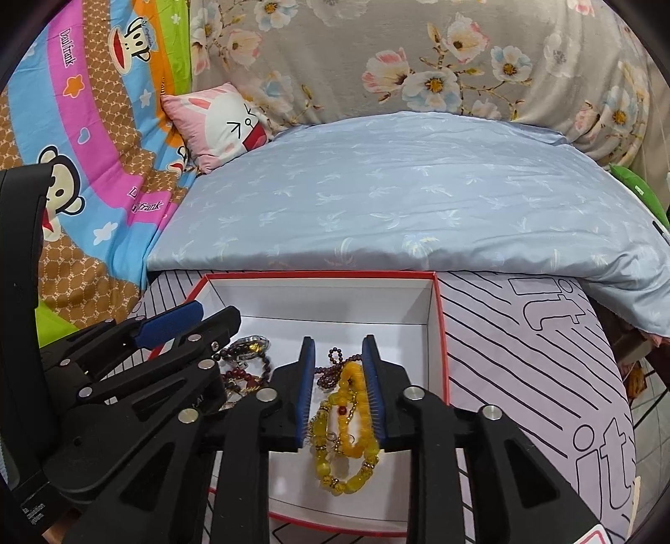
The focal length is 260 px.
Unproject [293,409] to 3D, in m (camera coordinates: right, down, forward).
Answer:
(-0.014, 0.041, 0.075)

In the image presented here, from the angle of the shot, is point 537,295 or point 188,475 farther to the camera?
point 537,295

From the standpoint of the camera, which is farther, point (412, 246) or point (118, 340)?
point (412, 246)

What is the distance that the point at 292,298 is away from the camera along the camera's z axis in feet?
0.811

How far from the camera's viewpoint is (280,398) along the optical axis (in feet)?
0.252

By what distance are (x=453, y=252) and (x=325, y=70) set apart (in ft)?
2.901

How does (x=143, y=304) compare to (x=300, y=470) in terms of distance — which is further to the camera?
(x=143, y=304)

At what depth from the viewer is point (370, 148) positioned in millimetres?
592

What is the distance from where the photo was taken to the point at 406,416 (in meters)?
0.069

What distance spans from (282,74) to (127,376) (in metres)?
1.070

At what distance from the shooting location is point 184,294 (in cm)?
33.8

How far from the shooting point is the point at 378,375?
0.290 ft

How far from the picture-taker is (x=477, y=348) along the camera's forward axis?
20.3 cm

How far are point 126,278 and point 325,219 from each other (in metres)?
0.376

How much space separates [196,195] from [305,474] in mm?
644

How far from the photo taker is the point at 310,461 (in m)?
0.159

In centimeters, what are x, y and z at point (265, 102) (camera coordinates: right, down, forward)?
(-28.8, -72.9, 84.2)

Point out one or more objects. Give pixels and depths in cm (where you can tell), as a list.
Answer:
- watch (251, 345): 23.6 cm
- purple bead string (331, 368)
- yellow bead bracelet (348, 427)
